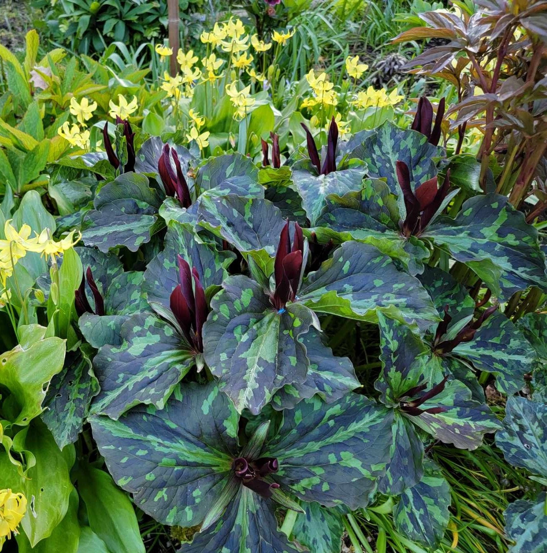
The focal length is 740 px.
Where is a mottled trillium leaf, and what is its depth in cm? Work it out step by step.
Location: (172, 453)
Edges: (114, 479), (237, 424)
Span in pixels = √((237 − 114)² + (479 − 424)²) = 135 px
True span ≈ 9.0 cm
Distance from the camera = focal length × true span / span in pixels = 740 × 9.0 / 135 = 49.3 cm
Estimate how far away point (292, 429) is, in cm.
52.3
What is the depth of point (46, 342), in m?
0.507
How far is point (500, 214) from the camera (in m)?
0.573
